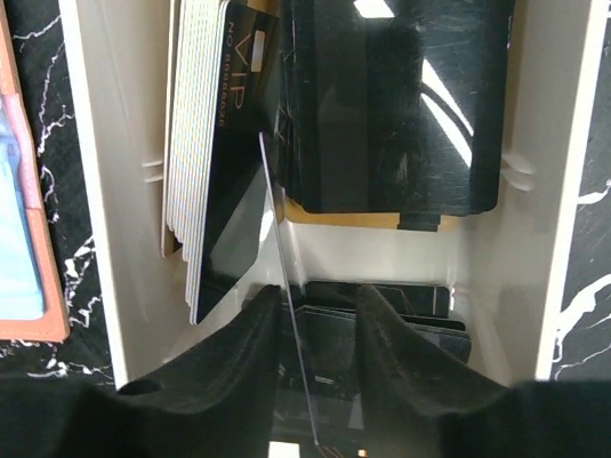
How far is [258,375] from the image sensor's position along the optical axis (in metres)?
0.09

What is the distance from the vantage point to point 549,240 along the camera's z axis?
0.10 m

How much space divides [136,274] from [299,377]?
9.7 cm

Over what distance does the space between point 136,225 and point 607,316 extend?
17.0 centimetres

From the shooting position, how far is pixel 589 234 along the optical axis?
173 millimetres

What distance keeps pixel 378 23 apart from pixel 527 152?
0.159 feet

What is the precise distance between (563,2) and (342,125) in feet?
0.19

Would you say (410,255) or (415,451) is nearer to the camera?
(415,451)

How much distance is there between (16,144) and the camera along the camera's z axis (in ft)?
0.61

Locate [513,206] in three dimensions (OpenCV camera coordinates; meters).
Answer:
(0.055, -0.006, 0.128)

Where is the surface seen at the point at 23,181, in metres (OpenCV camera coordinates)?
(-0.107, -0.018, 0.190)

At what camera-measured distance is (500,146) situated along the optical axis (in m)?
0.13

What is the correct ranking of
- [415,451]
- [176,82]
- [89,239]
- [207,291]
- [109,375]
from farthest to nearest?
[109,375] → [89,239] → [207,291] → [176,82] → [415,451]

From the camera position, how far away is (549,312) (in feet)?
0.35

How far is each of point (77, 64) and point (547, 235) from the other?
10.3 cm

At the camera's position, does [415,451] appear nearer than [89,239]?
Yes

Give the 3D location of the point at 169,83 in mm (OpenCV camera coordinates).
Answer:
(-32, -34, 118)

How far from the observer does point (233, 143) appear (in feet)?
0.45

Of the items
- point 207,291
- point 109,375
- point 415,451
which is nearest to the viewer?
point 415,451

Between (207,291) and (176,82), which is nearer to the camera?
(176,82)

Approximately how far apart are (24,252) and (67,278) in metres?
0.02

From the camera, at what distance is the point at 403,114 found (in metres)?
0.13

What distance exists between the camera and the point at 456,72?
125 mm
